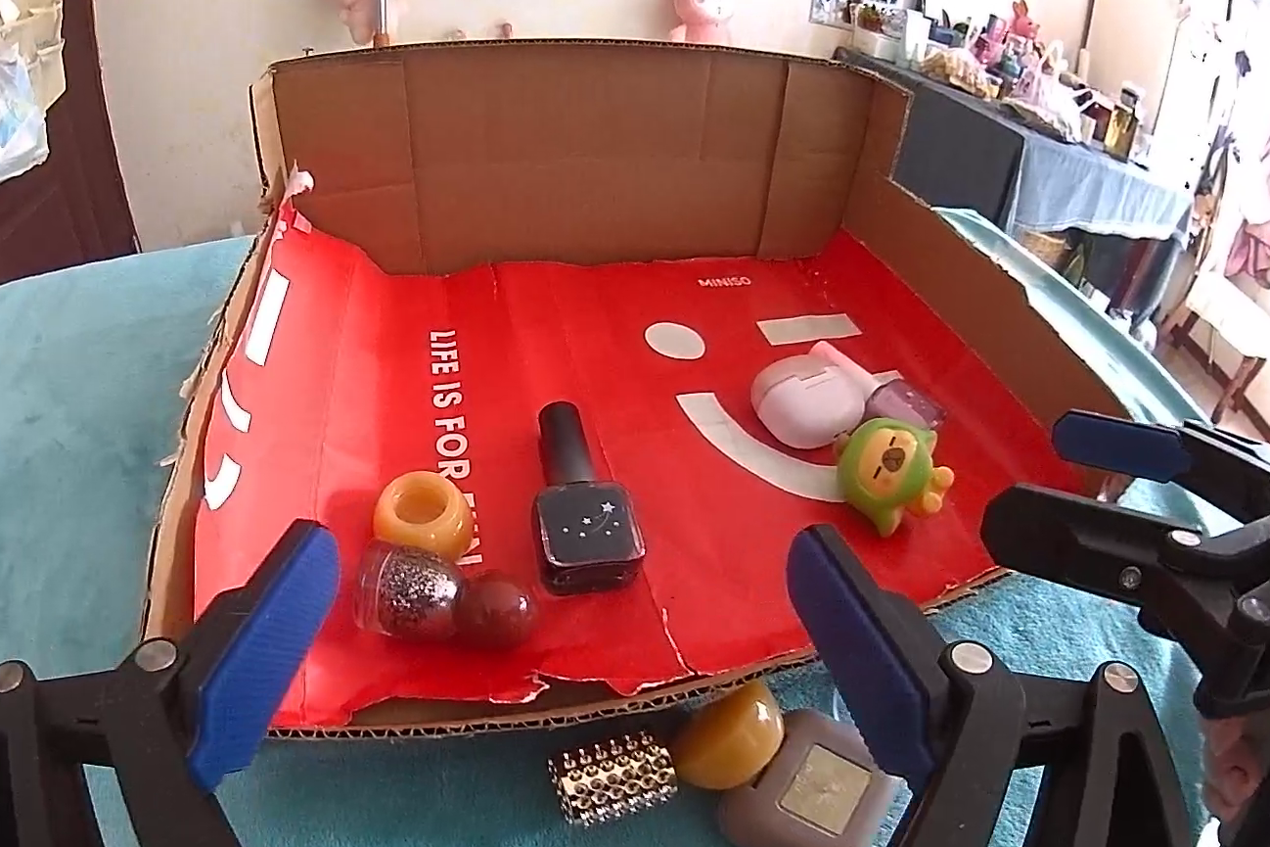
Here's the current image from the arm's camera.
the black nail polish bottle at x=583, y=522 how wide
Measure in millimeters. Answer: 31
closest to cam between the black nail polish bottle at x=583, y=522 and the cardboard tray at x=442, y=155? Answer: black nail polish bottle
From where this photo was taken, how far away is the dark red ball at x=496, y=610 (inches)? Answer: 6.7
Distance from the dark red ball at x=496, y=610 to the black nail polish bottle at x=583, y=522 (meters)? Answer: 0.042
